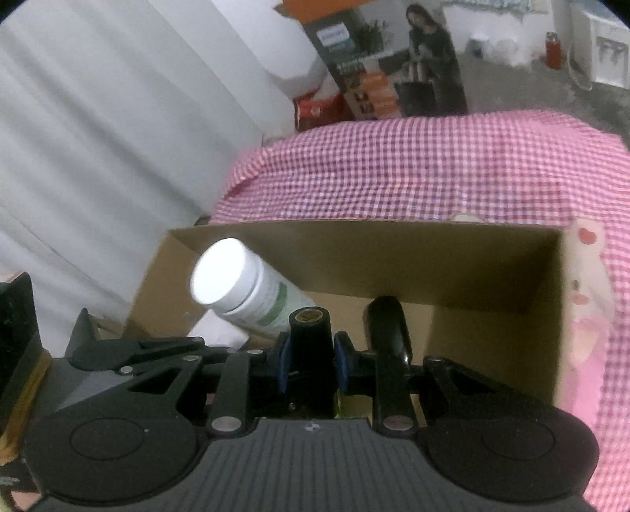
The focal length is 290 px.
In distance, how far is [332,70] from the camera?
0.781m

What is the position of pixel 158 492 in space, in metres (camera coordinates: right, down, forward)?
(-0.027, 0.038, 0.035)

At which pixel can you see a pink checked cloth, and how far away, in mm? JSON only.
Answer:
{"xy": [394, 173], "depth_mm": 278}

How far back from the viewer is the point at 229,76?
1.024 m

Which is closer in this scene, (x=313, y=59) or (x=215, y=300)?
(x=215, y=300)

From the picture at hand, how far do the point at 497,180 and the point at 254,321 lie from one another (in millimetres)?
236

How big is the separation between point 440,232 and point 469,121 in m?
0.221

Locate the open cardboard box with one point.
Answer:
[414, 252]

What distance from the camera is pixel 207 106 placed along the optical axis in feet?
3.407

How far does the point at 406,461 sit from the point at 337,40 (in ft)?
3.099

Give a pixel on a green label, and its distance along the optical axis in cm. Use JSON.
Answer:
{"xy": [277, 307], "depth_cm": 21.9}

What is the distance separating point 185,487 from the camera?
0.123 feet

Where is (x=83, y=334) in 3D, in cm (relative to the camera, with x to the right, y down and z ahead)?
(-66.4, 18.8, 65.1)

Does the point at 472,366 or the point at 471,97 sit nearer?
the point at 472,366

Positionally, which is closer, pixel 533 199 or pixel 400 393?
pixel 400 393

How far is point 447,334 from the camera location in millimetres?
196

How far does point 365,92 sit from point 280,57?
503mm

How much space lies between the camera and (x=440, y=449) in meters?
0.047

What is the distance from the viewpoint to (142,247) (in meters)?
1.003

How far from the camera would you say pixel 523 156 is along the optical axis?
21.1 cm
